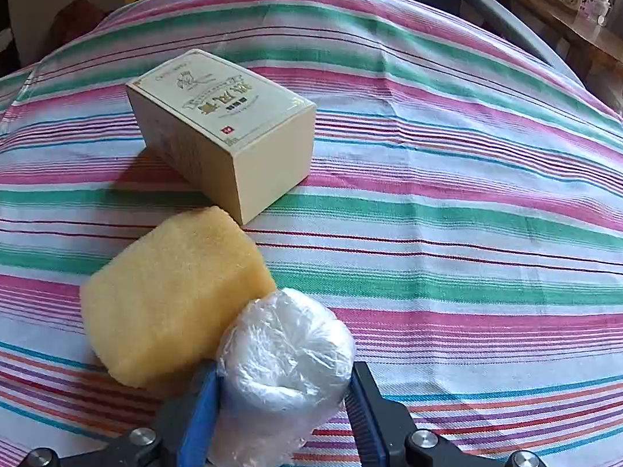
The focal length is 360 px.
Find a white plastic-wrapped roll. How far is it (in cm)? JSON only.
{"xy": [284, 365], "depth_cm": 10.8}
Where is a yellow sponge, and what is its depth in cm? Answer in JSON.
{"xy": [175, 294], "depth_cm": 11.1}
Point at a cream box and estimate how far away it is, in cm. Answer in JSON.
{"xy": [226, 128], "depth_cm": 14.2}
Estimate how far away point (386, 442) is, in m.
0.076
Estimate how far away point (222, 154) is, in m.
0.139
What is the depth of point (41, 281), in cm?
16.1
